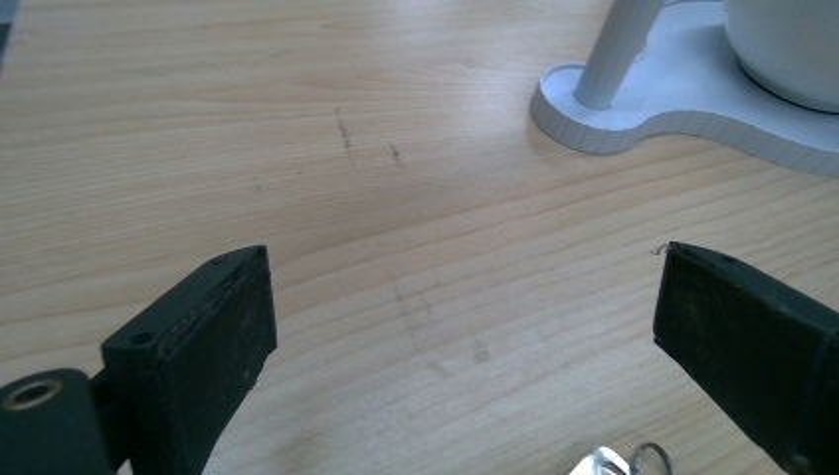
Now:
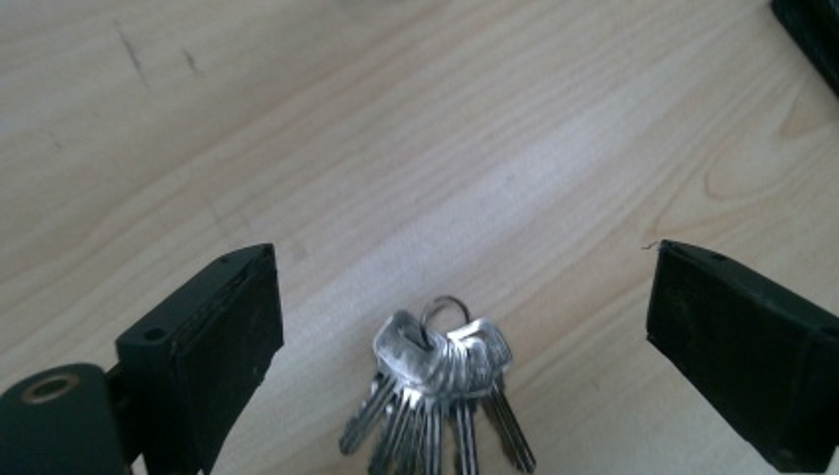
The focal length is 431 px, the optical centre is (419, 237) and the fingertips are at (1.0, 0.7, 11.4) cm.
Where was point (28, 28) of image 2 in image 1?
[262, 97]
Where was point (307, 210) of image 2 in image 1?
[493, 313]
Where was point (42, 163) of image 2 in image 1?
[238, 199]
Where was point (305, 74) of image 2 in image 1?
[499, 191]
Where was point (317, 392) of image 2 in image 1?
out of view
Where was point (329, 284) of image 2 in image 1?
[512, 396]
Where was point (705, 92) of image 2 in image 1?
out of view
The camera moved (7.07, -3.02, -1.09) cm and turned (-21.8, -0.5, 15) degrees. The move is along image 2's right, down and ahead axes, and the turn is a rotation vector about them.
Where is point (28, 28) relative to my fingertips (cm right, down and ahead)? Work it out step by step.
Match in image 1: (262, 97)
Lens distortion: small
With the camera's turn undone = (262, 97) rotated by (21.8, 0.5, -15) degrees = (173, -57)
Disparity in x = 173 - 28 = 145 px
Pixels from centre = 173 - 419 = -246 px
Depth = (focal length * move right - pixels from centre * move ahead) / disparity = (431 * 7.07 - (-246) * (-1.09)) / 145 = (3047.17 - 268.14) / 145 = 2779.03 / 145 = 19.2 cm
Right of the camera = (x - centre x) * depth / focal length = (28 - 419) * 19.2 / 431 = -17.4 cm
Down from the camera = (y - centre y) * depth / focal length = (28 - 237) * 19.2 / 431 = -9.3 cm
From the fingertips = (right, down, depth) - fingertips = (-17.4, -9.3, 19.2) - (1.0, 0.7, 11.4) = (-18.4, -10.0, 7.8) cm
Between the fingers? no
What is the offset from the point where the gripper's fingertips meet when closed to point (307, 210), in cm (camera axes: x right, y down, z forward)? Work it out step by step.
Match in image 1: (493, 313)
Lens distortion: small
With the camera's turn undone = (493, 313) rotated by (21.8, 0.5, -15) degrees = (494, 126)
Disparity in x = 494 - 307 = 187 px
Pixels from centre = 494 - 419 = 75 px
Depth = (focal length * move right - pixels from centre * move ahead) / disparity = (431 * 7.07 - 75 * (-1.09)) / 187 = (3047.17 - (-81.75)) / 187 = 3128.92 / 187 = 16.7 cm
Right of the camera = (x - centre x) * depth / focal length = (307 - 419) * 16.7 / 431 = -4.3 cm
Down from the camera = (y - centre y) * depth / focal length = (210 - 237) * 16.7 / 431 = -1.0 cm
From the fingertips = (right, down, depth) - fingertips = (-4.3, -1.0, 16.7) - (1.0, 0.7, 11.4) = (-5.3, -1.7, 5.3) cm
Between the fingers? no
